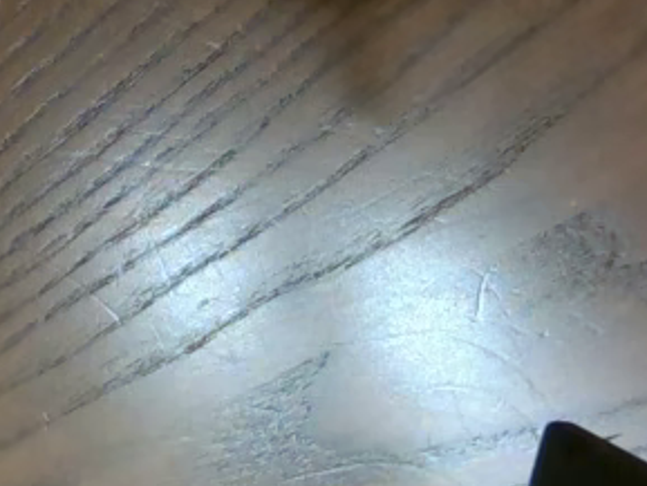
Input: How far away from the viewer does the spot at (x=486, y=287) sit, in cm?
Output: 15.1 centimetres.
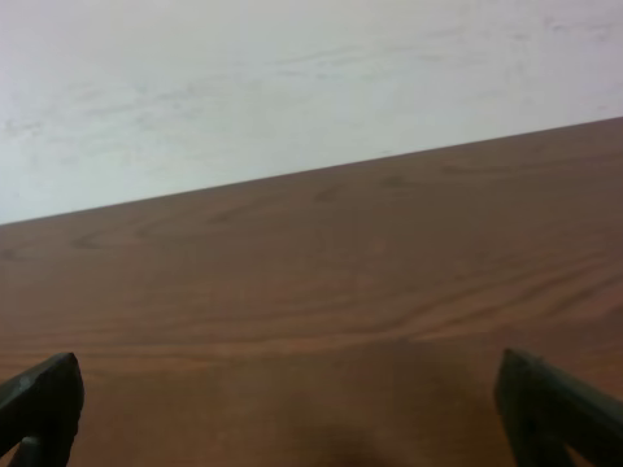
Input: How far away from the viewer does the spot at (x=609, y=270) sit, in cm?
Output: 33.9 centimetres.
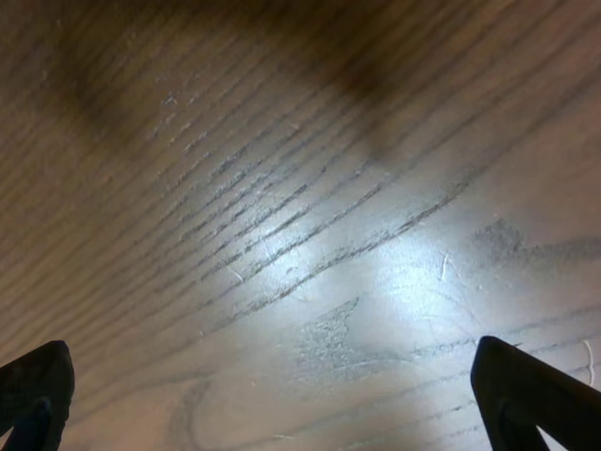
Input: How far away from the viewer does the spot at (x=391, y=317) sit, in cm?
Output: 15.8 centimetres.
